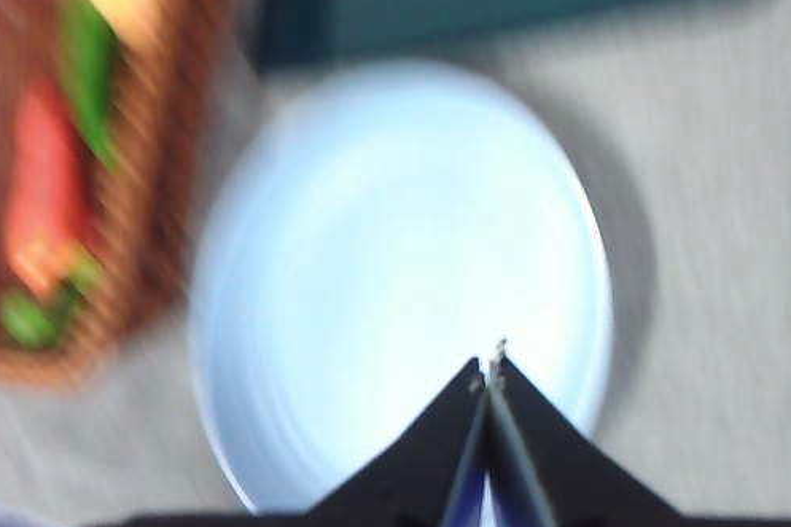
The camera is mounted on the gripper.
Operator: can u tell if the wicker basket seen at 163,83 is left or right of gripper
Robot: left
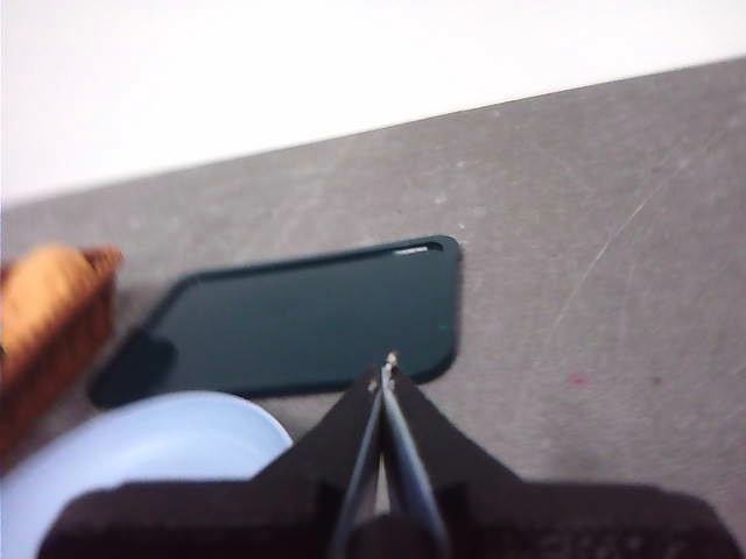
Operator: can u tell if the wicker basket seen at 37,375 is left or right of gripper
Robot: left
